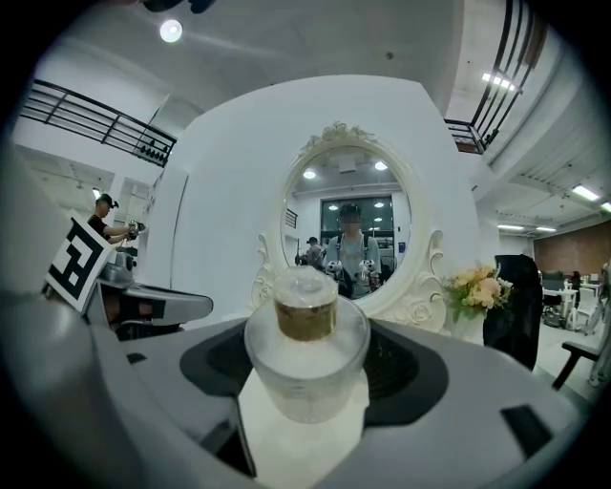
I'd like to know the distance between point (288,244) and point (206,300).
A: 0.406 m
B: 0.878 m
A: 0.406 m
Estimate how far from the lens point (283,130) is.
A: 1.692 m
B: 1.024 m
C: 2.795 m
D: 0.620 m
D: 0.620 m
Distance from point (283,130) to point (199,246)?
A: 0.863 m
B: 0.084 m
C: 0.397 m
D: 0.183 m
A: 0.863 m
Is point (288,244) nearer to the camera than point (199,246), or the other way round?
A: point (288,244)
B: point (199,246)
A: point (288,244)
Report the depth value at point (285,174).
A: 0.958 m
B: 0.181 m
C: 0.315 m
D: 0.549 m
D: 0.549 m
Which is farther from the spot the photo was taken from, point (197,151) or point (206,300)?
A: point (206,300)
B: point (197,151)
B: point (197,151)
